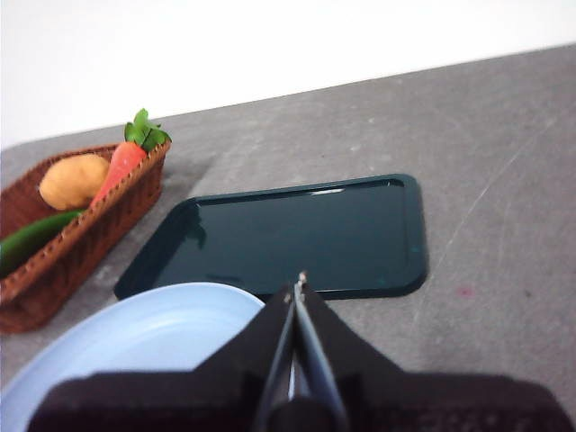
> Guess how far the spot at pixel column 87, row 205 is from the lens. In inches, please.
It's 19.4 inches away.
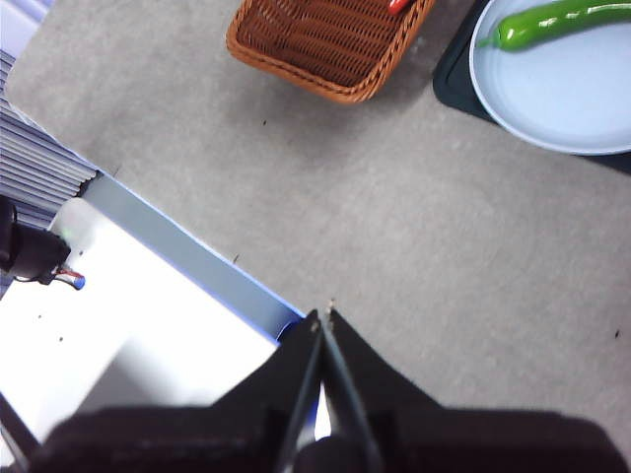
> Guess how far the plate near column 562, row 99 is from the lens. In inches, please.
It's 15.2 inches away.
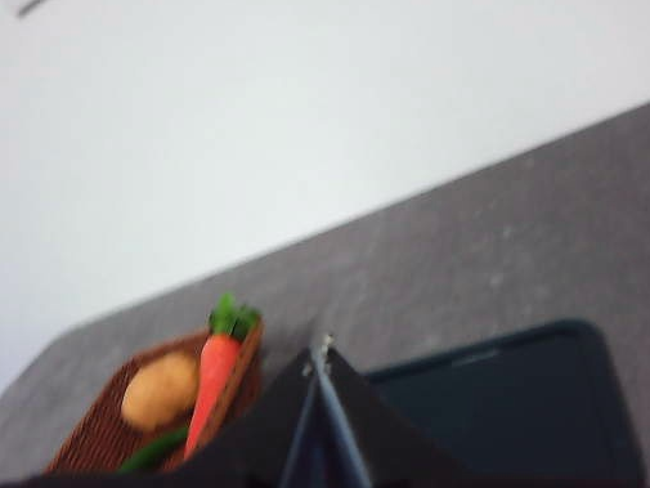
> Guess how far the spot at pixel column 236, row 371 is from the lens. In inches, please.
It's 19.9 inches away.
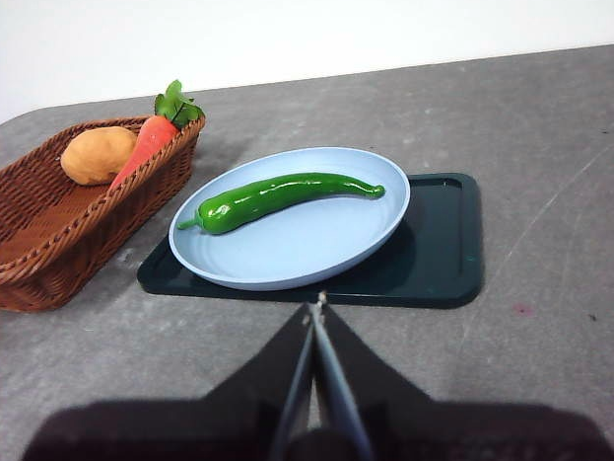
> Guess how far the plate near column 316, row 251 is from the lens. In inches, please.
It's 13.7 inches away.
